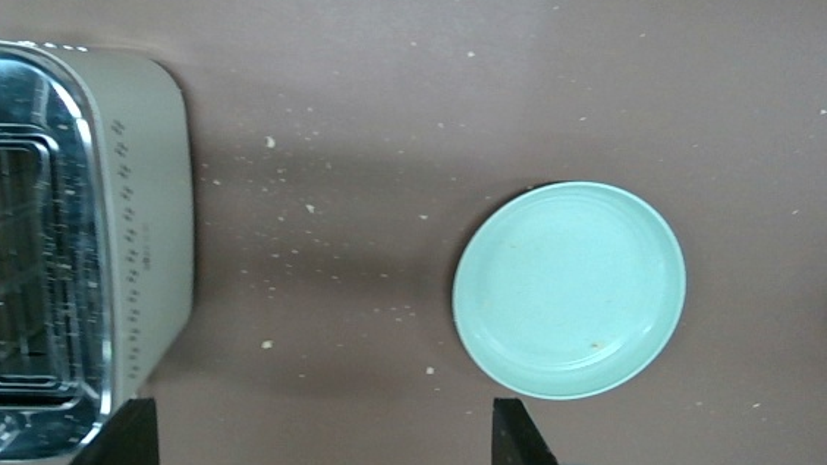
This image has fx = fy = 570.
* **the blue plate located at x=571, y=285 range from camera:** 19.9 in
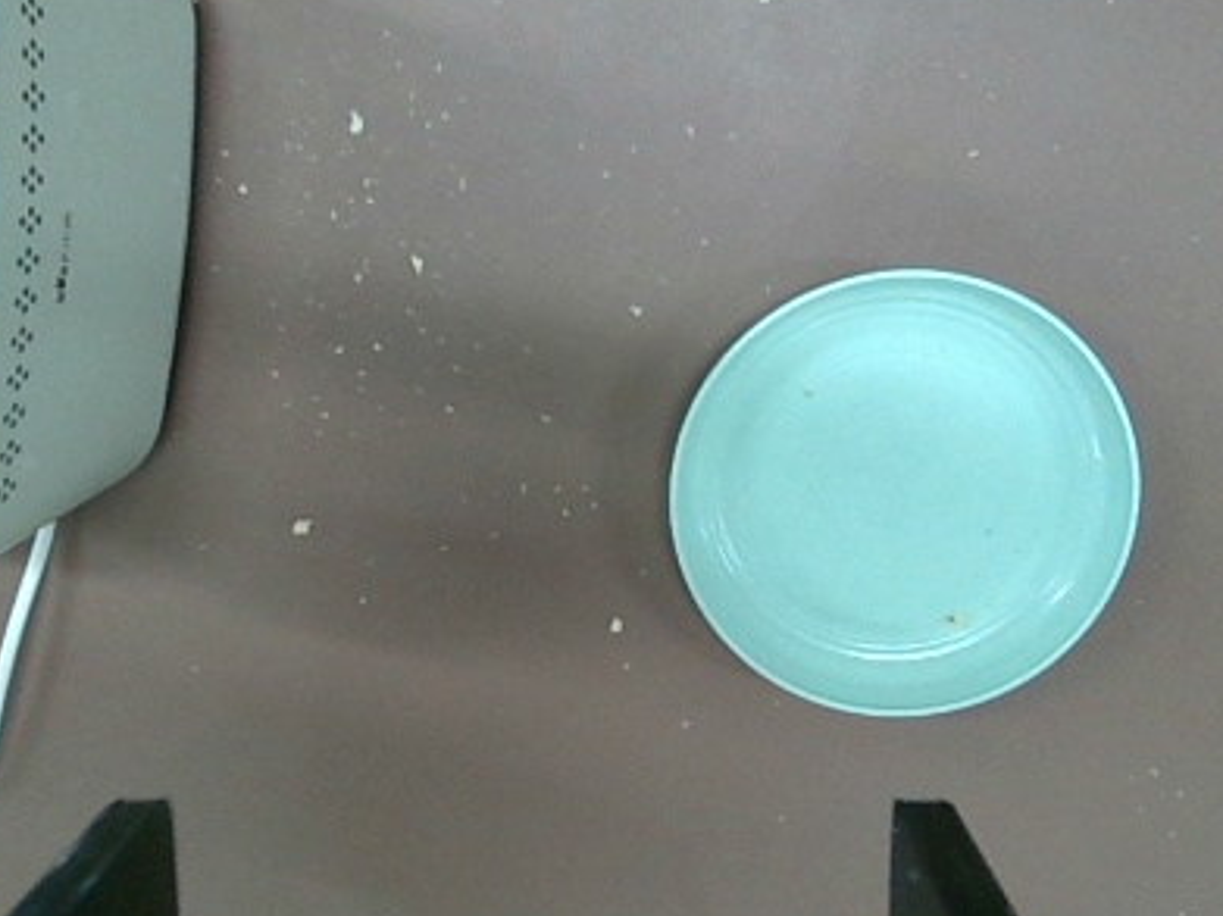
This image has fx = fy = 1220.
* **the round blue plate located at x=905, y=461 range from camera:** 21.0 in
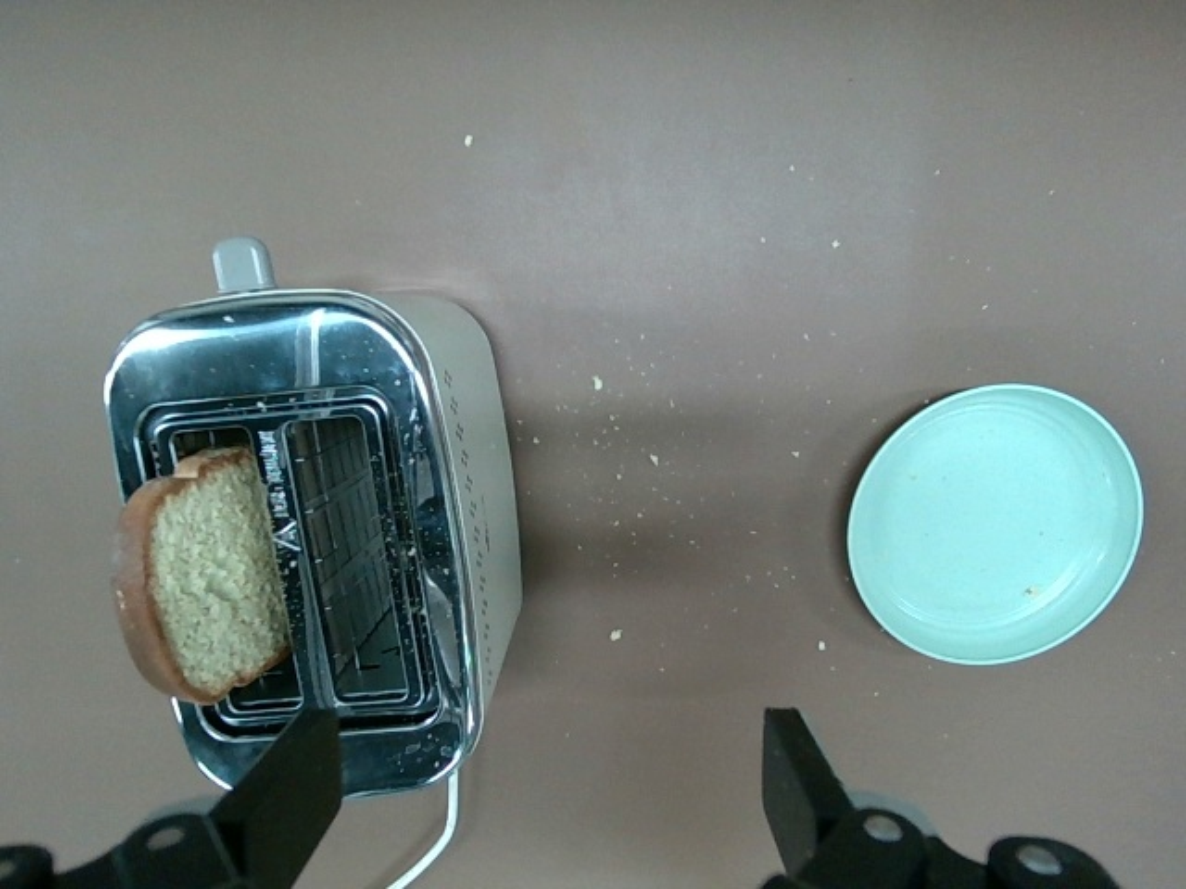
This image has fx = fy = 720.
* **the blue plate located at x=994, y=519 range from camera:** 19.8 in
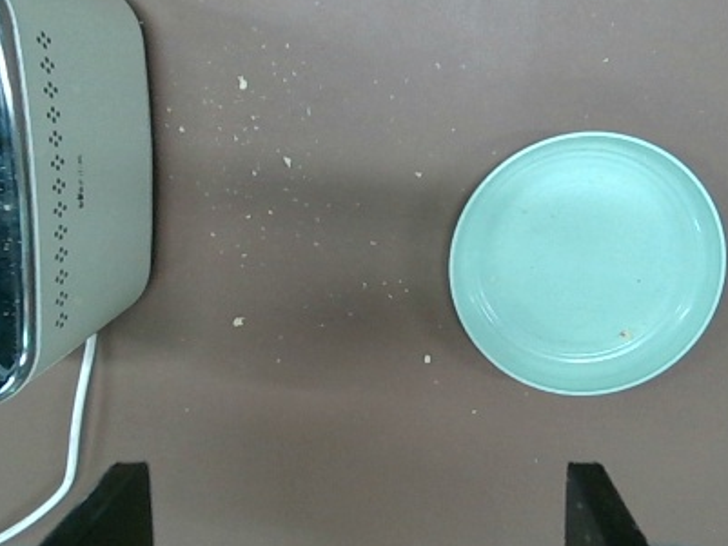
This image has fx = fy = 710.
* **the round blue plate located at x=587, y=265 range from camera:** 20.8 in
